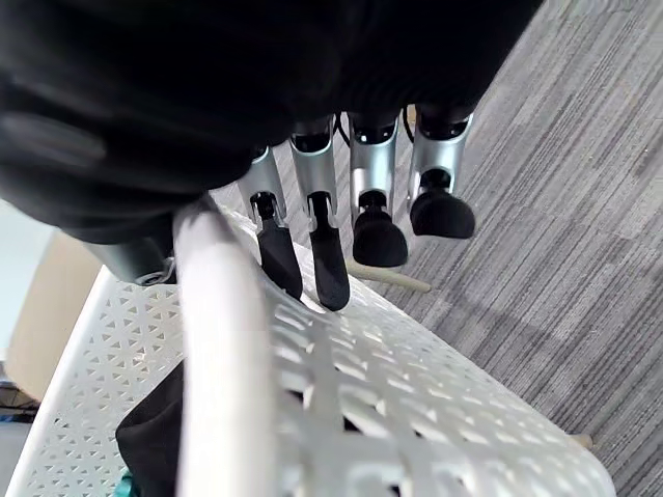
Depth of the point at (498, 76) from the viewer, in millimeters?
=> 613 millimetres.
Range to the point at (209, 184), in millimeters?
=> 64 millimetres.
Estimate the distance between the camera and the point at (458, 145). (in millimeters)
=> 116 millimetres.
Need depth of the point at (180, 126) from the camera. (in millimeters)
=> 52 millimetres.
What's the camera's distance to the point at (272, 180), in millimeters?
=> 135 millimetres.
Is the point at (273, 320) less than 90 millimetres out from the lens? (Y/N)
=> Y.
